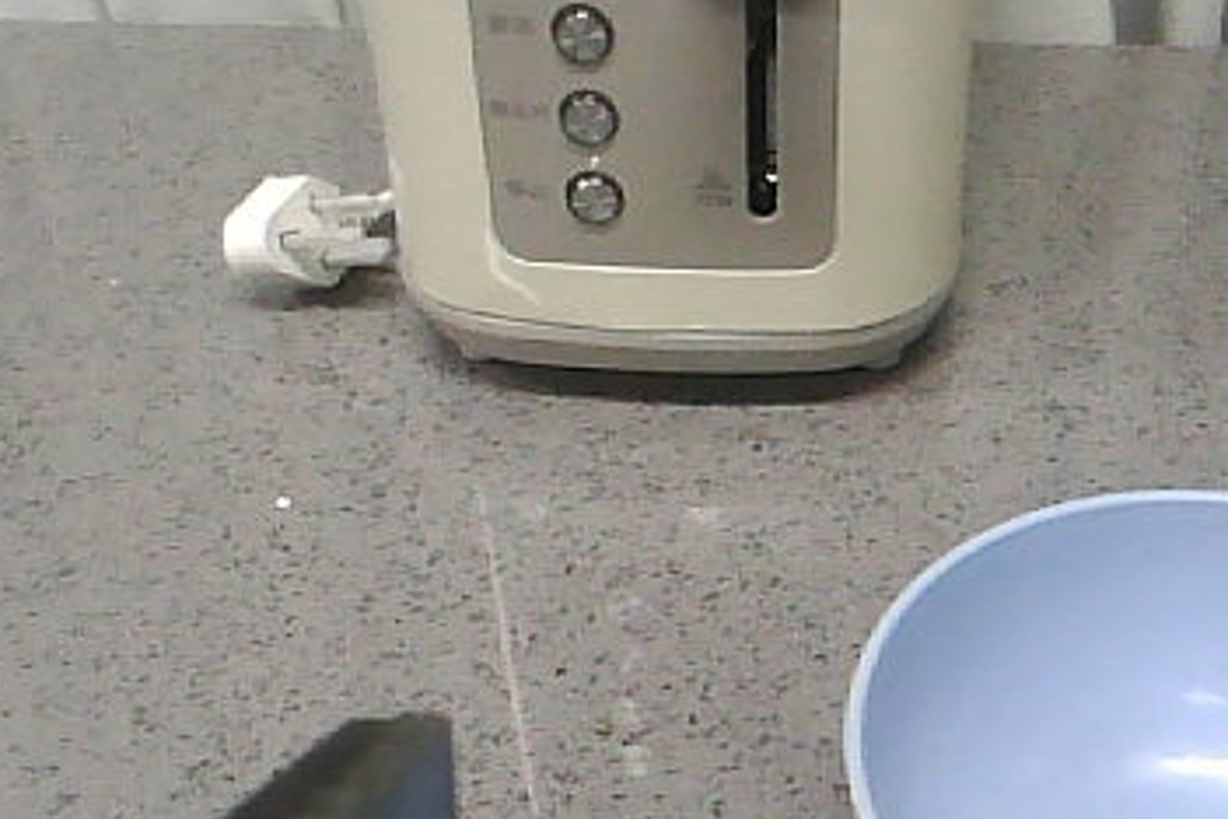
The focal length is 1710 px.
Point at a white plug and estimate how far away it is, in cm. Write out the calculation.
Pixel: (299, 232)
Edges: (309, 180), (309, 285)
Size in pixels = 285 - 180 = 105 px
Actual size ≈ 2.9 cm
Distance = focal length * actual size / size in pixels = 1710 * 2.9 / 105 = 47.2 cm
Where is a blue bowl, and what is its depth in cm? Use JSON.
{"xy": [1086, 698], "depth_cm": 33.8}
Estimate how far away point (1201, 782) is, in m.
0.336
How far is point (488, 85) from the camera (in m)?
0.396
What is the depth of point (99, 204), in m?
0.534
